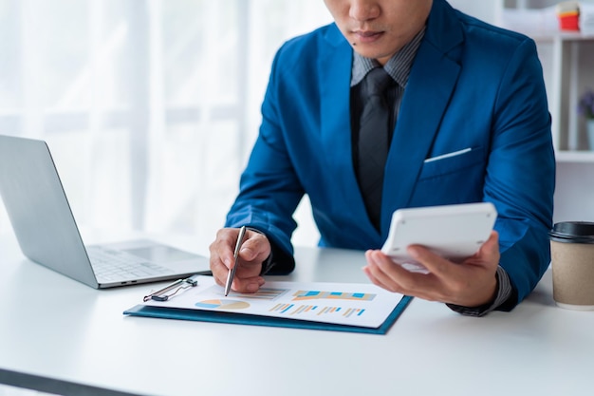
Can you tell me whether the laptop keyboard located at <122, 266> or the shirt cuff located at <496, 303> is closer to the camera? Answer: the shirt cuff
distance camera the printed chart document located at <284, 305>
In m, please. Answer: about 1.340 m
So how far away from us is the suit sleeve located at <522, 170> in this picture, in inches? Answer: about 59.5 in
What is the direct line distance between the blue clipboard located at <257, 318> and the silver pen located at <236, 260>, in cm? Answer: about 12.2 cm
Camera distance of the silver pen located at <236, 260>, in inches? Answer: about 55.3 in
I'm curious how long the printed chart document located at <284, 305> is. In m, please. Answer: about 0.306 m
